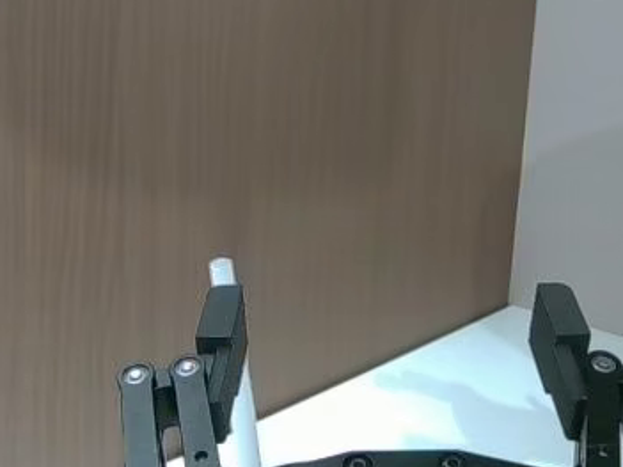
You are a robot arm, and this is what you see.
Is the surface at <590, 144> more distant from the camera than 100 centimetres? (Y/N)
N.
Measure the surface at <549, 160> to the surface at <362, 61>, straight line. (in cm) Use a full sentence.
The actual distance between the surface at <549, 160> and the surface at <362, 61> is close to 33.8 centimetres.
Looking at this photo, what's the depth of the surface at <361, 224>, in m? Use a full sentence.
The estimated depth of the surface at <361, 224> from the camera is 0.596 metres.
